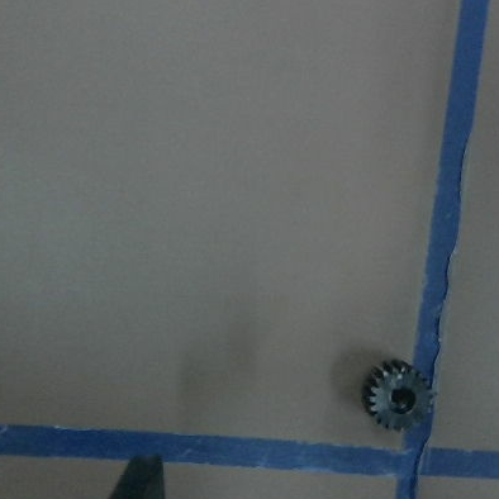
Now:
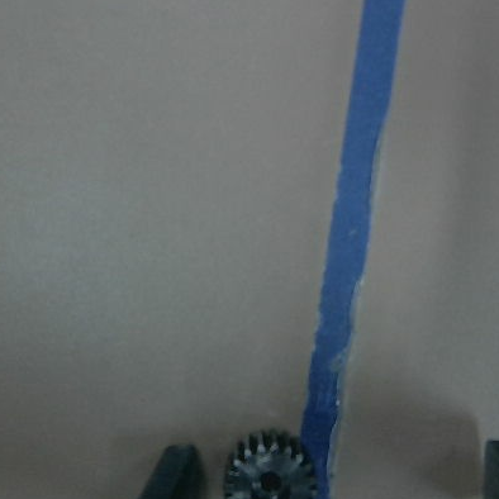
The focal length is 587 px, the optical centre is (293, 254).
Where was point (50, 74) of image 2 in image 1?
[235, 106]
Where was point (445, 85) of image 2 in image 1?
out of view
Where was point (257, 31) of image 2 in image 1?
[380, 73]
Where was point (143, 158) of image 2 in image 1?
[301, 166]
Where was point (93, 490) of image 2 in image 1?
[266, 407]
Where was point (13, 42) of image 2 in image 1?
[210, 84]
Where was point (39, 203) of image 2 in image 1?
[228, 199]
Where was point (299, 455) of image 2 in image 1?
[414, 378]
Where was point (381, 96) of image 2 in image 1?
[467, 118]
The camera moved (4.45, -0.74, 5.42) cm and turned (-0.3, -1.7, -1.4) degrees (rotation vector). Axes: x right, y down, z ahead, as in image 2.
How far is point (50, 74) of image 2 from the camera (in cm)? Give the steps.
Same point in image 1: (235, 106)
Lens distortion: small
Without the rotation = (235, 106) rotated by (0.3, 1.7, 1.4) degrees = (256, 102)
Shift in x = 256 - 50 = 206 px
Pixels from centre = 256 - 293 = -37 px
Depth = (focal length * move right - pixels from centre * move ahead) / shift = (587 * 4.45 - (-37) * 5.42) / 206 = (2612.15 - (-200.54)) / 206 = 2812.69 / 206 = 13.7 cm
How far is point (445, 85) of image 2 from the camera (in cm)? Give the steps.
Same point in image 1: out of view, so can't triangulate
Depth by eye ~ 14.4 cm
